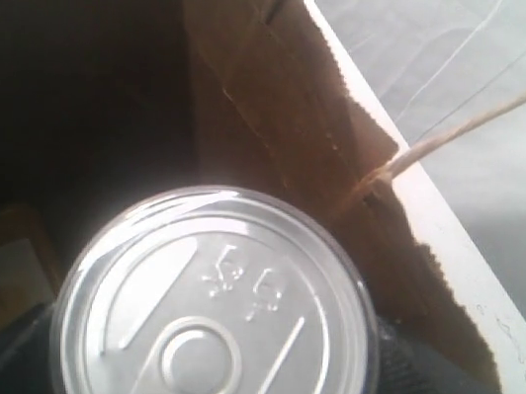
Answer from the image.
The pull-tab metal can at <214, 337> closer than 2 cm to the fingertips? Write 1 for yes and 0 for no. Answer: 0
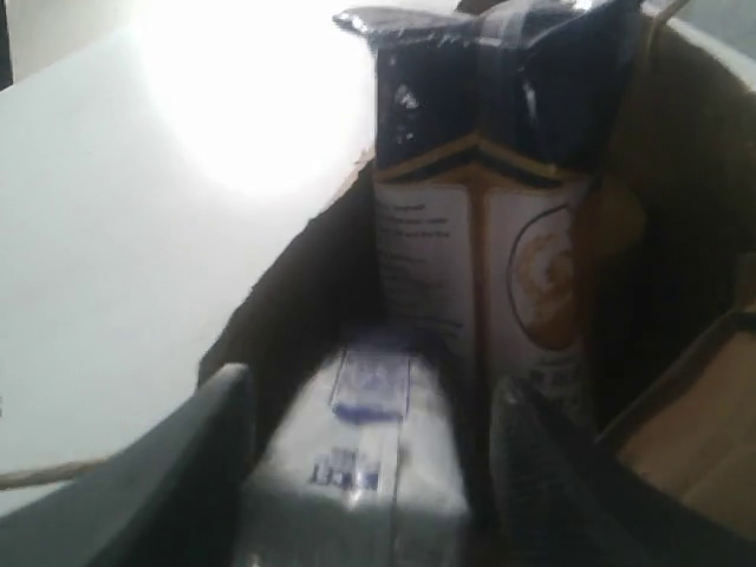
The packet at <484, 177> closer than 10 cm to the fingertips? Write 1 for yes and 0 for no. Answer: 1
